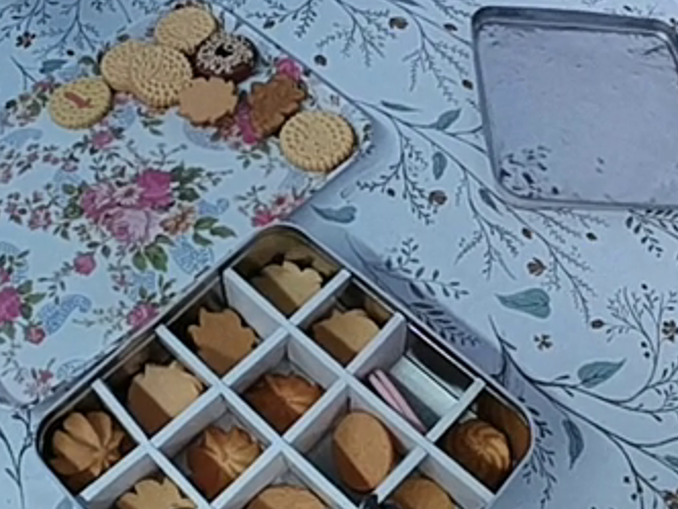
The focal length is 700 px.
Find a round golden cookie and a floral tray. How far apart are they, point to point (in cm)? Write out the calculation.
Round golden cookie: at (319, 142), depth ≈ 45.3 cm
Floral tray: at (52, 238), depth ≈ 43.2 cm
Offset in the image plane ≈ 18.3 cm
Depth offset = 45.3 − 43.2 = 2.1 cm
Total distance = √(offset in the image plane² + depth offset²) = √(18.3² + 2.1²) = 18.4 cm
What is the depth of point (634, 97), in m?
0.479
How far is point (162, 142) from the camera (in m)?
0.473
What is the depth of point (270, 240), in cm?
37.7
